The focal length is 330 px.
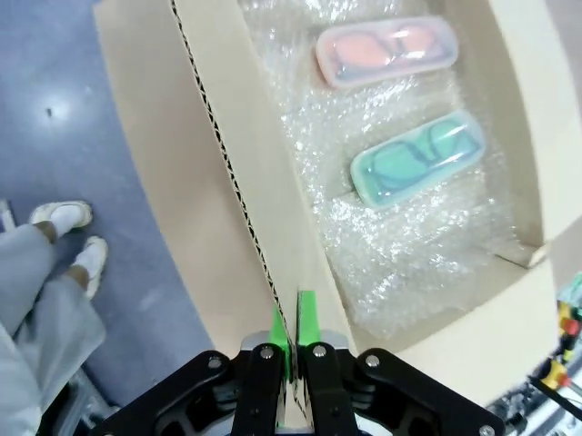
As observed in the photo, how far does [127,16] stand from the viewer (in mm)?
256

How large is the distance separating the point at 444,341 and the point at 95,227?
1135 millimetres

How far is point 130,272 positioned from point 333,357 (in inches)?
45.87

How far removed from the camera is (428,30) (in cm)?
29.2

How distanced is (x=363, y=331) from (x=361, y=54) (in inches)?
10.63

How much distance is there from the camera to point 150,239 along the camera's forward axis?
42.78 inches

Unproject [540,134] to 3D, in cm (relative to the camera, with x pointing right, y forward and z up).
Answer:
(25.7, 26.2, 9.1)

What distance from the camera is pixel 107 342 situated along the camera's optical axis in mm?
1106

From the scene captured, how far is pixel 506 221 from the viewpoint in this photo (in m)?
0.338

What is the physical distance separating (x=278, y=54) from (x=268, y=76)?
0.026 m

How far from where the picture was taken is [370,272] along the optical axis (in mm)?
330

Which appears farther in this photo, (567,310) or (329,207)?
(567,310)

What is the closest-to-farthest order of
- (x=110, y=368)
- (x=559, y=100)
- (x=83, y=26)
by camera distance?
(x=559, y=100), (x=83, y=26), (x=110, y=368)

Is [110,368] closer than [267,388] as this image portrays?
No

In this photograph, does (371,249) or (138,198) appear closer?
(371,249)

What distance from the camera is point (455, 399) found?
0.075 meters

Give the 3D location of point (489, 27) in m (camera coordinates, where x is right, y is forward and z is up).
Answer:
(0.201, 0.248, 0.198)

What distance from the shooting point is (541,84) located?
0.830 feet

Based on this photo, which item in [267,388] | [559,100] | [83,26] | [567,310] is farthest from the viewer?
[83,26]

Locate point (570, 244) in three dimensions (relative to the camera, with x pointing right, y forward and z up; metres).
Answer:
(0.498, 0.434, -0.039)

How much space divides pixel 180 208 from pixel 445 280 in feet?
0.914

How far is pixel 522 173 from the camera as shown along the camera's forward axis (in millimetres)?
291

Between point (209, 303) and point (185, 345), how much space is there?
1.002 m
